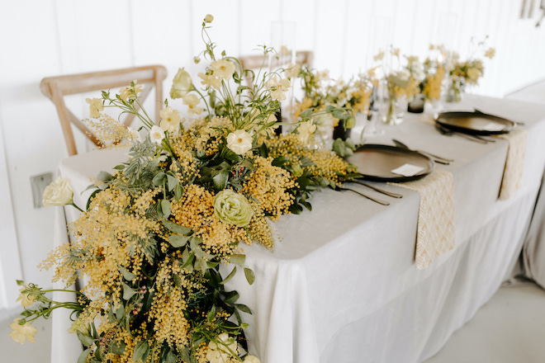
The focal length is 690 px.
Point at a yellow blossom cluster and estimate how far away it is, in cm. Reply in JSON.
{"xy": [170, 305], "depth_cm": 161.2}
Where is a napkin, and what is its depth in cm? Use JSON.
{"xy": [433, 215], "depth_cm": 202.2}
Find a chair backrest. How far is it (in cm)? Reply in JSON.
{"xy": [97, 85], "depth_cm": 261.6}
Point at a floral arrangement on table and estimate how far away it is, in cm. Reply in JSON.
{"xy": [332, 98], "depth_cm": 230.4}
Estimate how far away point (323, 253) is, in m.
1.697
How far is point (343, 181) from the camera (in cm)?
196.8
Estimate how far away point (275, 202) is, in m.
1.701
